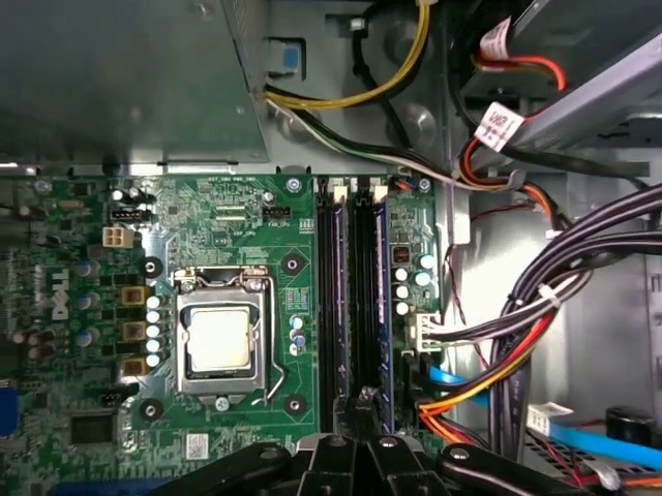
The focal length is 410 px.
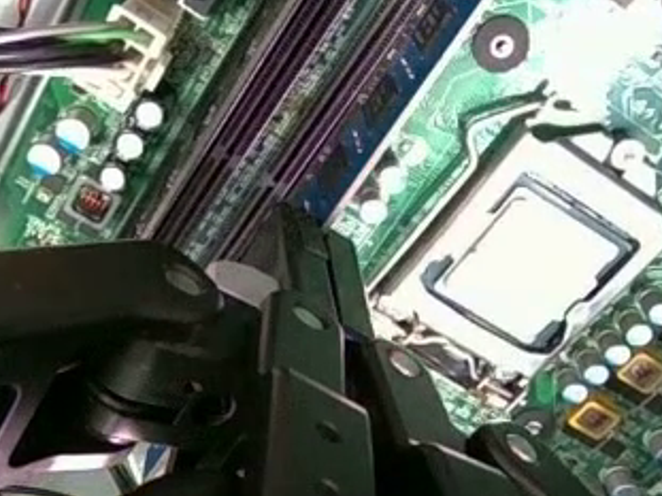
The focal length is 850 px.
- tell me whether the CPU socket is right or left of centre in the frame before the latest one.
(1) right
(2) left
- (2)
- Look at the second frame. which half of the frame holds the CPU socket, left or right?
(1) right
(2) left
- (1)
